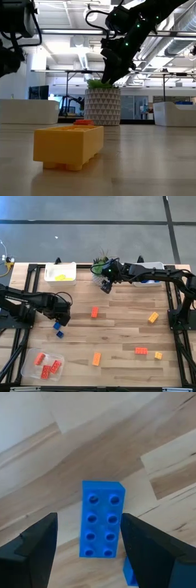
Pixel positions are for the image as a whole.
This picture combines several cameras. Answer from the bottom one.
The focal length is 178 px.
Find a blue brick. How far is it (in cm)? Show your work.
Pixel: (101, 518)
Endpoints: (100, 558), (104, 481)
Size in the image = sqrt((104 - 100)^2 + (558 - 481)^2) = 77 px
Real size ≈ 6.1 cm
Distance = focal length * real size / size in the image = 178 * 6.1 / 77 = 14.1 cm
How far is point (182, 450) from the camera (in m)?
0.142
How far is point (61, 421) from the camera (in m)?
0.133
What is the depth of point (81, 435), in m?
0.137
